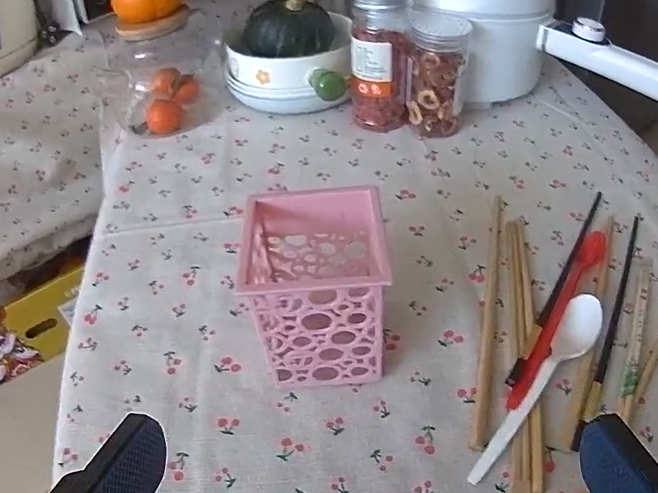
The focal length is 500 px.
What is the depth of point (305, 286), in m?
0.24
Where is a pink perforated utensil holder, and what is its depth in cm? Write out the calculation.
Position in the image: (312, 257)
Opposite edges: (307, 191), (320, 384)
Apparent size = sqrt((320 - 307)^2 + (384 - 191)^2) = 193 px
Real size: about 11.9 cm
Distance from the camera = focal length * real size / apparent size = 500 * 11.9 / 193 = 30.8 cm
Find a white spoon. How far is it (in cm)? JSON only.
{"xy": [582, 323], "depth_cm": 33.2}
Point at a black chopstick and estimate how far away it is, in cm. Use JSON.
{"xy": [519, 367], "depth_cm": 30.5}
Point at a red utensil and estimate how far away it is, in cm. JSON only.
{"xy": [591, 253], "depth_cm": 38.7}
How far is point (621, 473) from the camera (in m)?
0.08
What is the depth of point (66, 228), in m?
0.62
